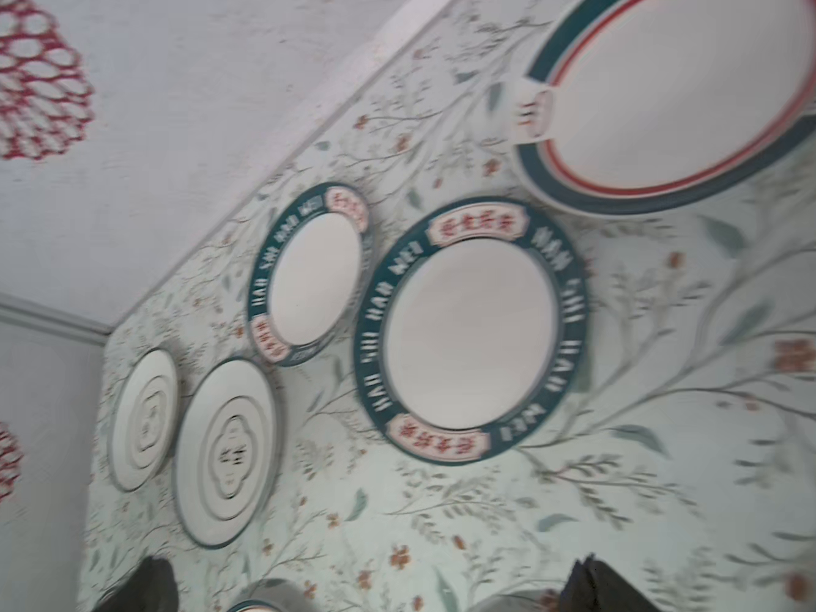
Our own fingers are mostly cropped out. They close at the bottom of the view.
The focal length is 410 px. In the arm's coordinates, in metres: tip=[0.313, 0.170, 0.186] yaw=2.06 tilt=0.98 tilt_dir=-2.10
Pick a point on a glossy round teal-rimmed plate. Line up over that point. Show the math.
Glossy round teal-rimmed plate: pixel (667, 92)
Going straight down, the gripper lands at: (577, 539)
Gap right in the image ≈ 0.086 m
Gap up in the image ≈ 0.249 m
Image right, in the arm's axes = (cos(yaw), sin(yaw)) = (cos(2.06), sin(2.06)) = (-0.470, 0.883)
Image up, in the arm's axes = (-sin(yaw), cos(yaw)) = (-0.883, -0.470)
Move = gap right × image right + gap up × image up = 0.086 × (-0.470, 0.883) + 0.249 × (-0.883, -0.470) = (-0.260, -0.041) m
Target = tip + move = (0.313, 0.170) + (-0.260, -0.041) = (0.053, 0.129) m
Length of the move = √((-0.260)² + (-0.041)²) = 0.263 m
Lined up to begin with (within 0.02 m)? 0.263 ≥ 0.02, so no
